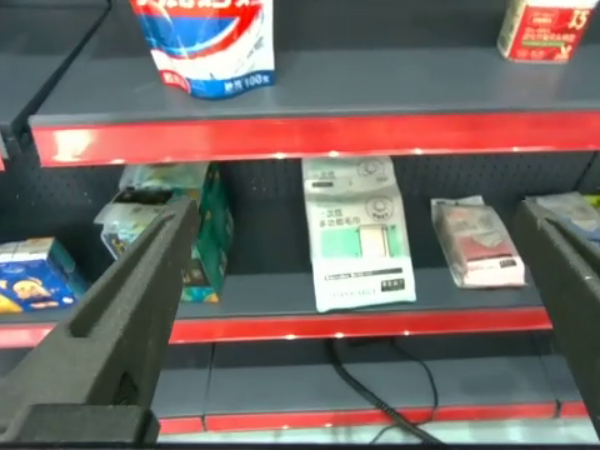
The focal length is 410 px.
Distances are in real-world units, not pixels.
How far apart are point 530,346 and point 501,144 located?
842 millimetres

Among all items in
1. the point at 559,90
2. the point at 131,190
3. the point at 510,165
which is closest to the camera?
the point at 559,90

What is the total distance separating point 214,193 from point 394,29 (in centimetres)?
37.9

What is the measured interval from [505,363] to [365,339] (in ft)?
1.18

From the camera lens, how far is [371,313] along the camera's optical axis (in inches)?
27.15

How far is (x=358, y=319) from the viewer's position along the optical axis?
0.69 metres

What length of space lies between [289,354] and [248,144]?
75.6 centimetres

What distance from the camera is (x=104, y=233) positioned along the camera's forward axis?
24.05 inches

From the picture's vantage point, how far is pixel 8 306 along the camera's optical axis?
764 mm

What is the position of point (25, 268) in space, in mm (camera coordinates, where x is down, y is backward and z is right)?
(69, -677, -434)

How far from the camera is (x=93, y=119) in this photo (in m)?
0.42

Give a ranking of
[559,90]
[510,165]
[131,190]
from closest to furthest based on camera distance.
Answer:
[559,90]
[131,190]
[510,165]

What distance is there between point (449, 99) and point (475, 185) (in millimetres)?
531

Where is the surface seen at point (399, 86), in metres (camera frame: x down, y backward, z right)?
(-0.146, -0.431, 0.105)

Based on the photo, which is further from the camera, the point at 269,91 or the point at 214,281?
the point at 214,281

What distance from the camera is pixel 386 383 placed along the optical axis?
991mm

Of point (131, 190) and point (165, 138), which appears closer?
point (165, 138)

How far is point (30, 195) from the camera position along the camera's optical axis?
2.902 ft

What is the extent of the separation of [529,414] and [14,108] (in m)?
1.16

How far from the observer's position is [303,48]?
51.1cm

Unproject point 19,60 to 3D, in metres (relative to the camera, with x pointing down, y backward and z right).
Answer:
(-0.195, -0.512, -0.333)

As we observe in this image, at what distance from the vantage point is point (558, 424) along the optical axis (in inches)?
39.12

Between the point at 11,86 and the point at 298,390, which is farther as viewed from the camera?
the point at 298,390
